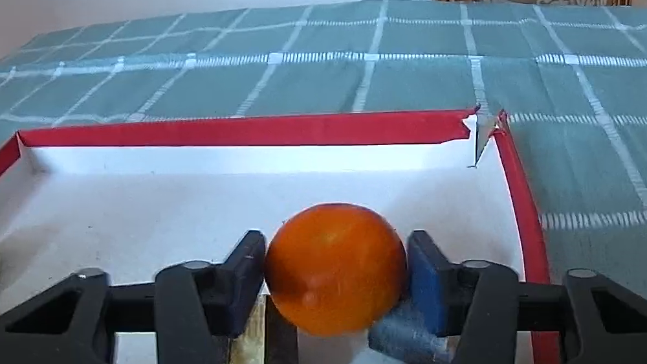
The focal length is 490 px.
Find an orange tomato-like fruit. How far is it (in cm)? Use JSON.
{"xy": [336, 262], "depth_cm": 11.9}
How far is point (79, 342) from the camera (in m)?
0.061
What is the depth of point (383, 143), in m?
0.272
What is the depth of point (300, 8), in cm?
57.8
